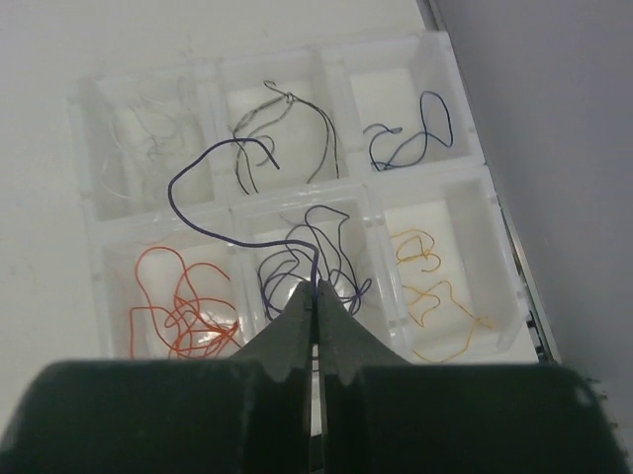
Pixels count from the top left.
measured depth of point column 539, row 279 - 18.3 inches
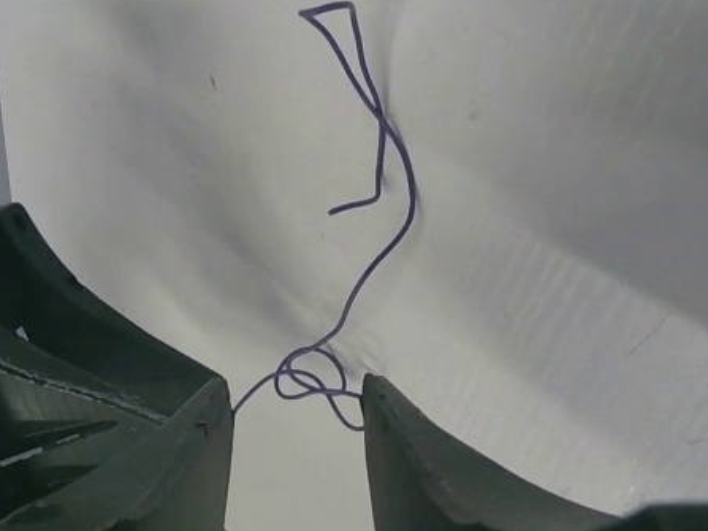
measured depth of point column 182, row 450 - 3.6 inches
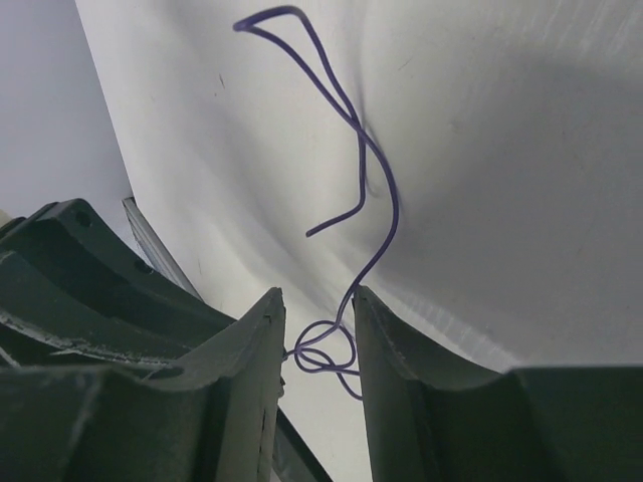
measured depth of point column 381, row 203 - 5.3 inches
